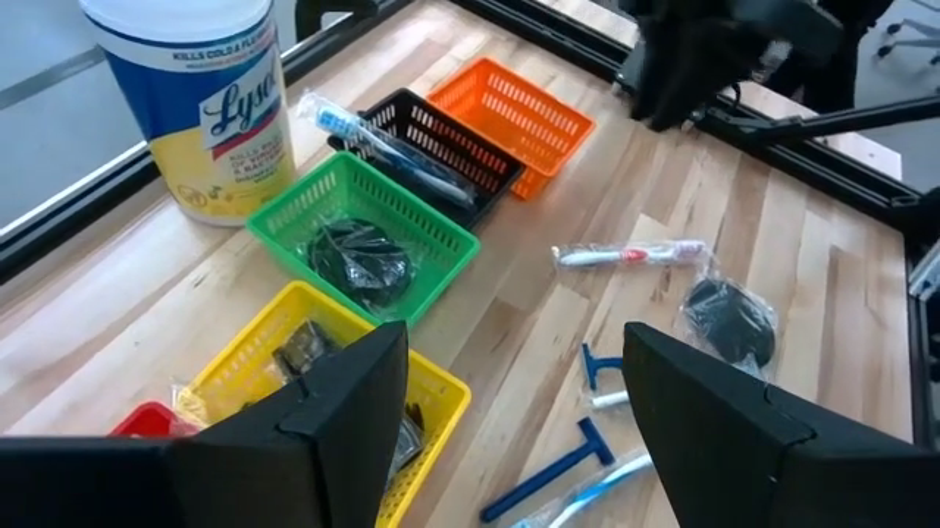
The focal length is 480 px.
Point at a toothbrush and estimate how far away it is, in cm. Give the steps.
Pixel: (341, 123)
Opposite edges: (317, 110), (469, 195)
Apparent span = √((469 − 317)² + (195 − 110)²) = 174 px
True span ≈ 16.3 cm
Distance from the camera = focal length × true span / apparent span = 480 × 16.3 / 174 = 45.0 cm
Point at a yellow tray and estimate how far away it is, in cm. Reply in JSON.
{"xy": [240, 379], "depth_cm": 33.0}
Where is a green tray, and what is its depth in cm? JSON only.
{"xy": [344, 189], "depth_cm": 45.1}
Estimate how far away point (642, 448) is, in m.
0.390
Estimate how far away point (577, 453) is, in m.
0.373
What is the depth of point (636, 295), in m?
0.483
